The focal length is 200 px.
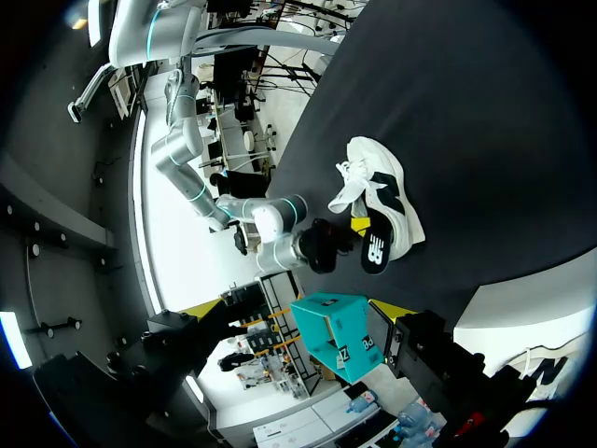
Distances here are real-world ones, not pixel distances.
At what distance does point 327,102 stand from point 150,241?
11.832 ft

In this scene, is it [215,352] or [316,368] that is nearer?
[215,352]

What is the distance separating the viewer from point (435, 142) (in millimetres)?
275

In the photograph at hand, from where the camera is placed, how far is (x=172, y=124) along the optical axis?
502 millimetres

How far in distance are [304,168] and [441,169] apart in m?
0.538

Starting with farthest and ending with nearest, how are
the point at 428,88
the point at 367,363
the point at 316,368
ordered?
1. the point at 316,368
2. the point at 367,363
3. the point at 428,88

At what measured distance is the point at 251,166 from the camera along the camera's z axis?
12.285ft

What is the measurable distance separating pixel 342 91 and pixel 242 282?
128.22 inches

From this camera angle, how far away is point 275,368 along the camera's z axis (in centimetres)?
292.3

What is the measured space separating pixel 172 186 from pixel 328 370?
4421 millimetres

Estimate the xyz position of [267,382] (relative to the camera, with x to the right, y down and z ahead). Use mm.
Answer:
(-550, 2842, 2811)

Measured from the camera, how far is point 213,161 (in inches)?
126.37

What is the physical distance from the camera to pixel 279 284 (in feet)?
11.407

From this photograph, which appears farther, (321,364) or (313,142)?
(321,364)

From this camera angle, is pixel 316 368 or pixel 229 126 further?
pixel 229 126

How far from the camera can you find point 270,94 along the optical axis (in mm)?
2540

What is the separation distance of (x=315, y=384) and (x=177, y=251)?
3491 millimetres

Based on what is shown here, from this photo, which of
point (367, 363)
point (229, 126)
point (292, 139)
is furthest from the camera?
point (229, 126)

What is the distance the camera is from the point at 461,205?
10.38 inches

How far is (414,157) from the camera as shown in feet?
1.082

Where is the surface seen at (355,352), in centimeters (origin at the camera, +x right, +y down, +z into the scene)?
(19.2, 40.2, 53.0)

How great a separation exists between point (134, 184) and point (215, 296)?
2.498m

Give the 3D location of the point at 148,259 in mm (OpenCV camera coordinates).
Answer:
(-2595, 545, 2709)
